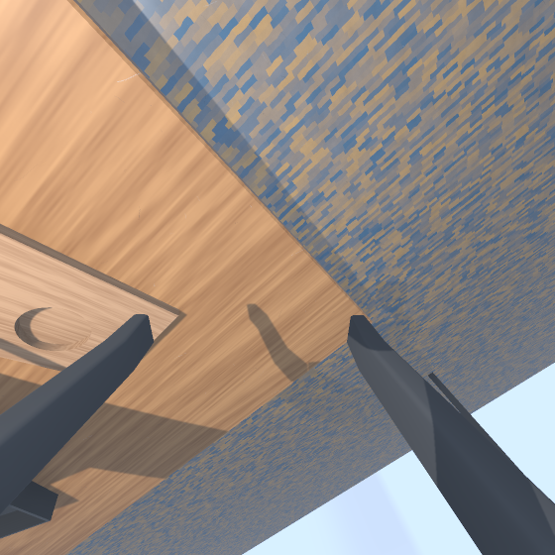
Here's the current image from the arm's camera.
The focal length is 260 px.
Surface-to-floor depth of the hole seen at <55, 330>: 0.3 inches
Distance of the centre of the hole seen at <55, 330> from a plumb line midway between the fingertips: 5.6 inches
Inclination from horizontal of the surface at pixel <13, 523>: 90 deg
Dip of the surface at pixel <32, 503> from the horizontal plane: 90 deg
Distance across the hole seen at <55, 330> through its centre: 1.8 inches
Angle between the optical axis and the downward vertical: 40 deg
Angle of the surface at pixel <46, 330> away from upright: 90 deg
